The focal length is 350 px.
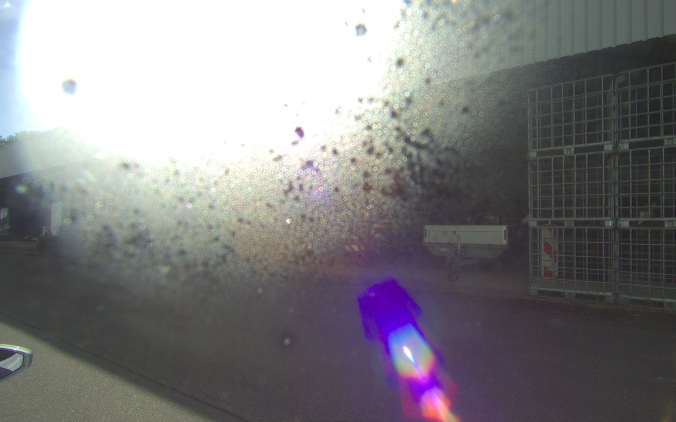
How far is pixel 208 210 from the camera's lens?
23017 millimetres

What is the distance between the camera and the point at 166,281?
7.94 meters

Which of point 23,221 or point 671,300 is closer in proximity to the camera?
point 671,300

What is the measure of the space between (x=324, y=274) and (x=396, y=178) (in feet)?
50.3

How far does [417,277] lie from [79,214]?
52.9 feet

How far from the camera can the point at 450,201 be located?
19825 millimetres

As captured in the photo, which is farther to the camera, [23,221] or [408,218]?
[23,221]

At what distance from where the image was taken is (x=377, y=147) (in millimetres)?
16986

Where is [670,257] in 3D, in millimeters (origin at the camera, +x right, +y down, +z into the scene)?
(5625, 651, 5864)

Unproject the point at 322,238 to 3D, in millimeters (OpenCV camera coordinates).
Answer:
(-432, 573, 9551)

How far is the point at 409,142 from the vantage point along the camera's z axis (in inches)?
634

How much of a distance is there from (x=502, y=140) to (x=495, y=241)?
9.35 metres

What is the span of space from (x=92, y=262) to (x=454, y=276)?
11.4 metres

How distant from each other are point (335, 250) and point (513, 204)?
13799mm

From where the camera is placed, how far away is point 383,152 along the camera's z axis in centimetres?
1802

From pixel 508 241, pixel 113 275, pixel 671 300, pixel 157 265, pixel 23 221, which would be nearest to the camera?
pixel 671 300

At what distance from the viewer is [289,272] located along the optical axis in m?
8.78

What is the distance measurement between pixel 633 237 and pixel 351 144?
1225cm

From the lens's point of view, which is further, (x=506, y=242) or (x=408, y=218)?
(x=408, y=218)

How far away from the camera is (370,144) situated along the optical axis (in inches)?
653

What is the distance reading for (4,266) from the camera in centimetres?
1101

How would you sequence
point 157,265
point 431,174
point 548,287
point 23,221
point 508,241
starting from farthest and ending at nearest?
point 23,221, point 431,174, point 157,265, point 508,241, point 548,287

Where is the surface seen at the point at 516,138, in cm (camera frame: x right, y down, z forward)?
(766, -327, 1487)
